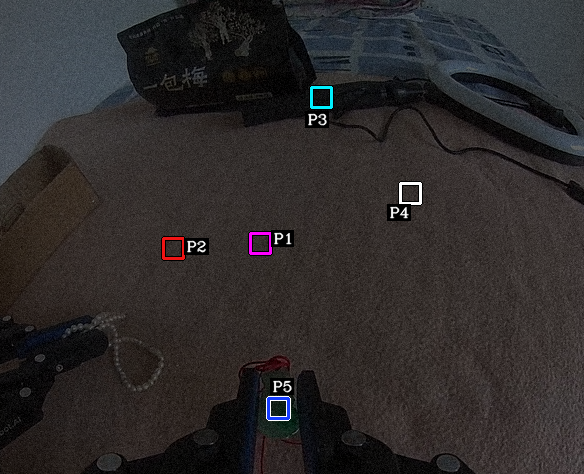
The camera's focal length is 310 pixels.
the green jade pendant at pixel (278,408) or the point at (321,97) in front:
green jade pendant at pixel (278,408)
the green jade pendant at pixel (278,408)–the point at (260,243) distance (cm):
12.8
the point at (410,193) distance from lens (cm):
23.6
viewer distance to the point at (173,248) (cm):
23.2
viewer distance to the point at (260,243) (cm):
22.0
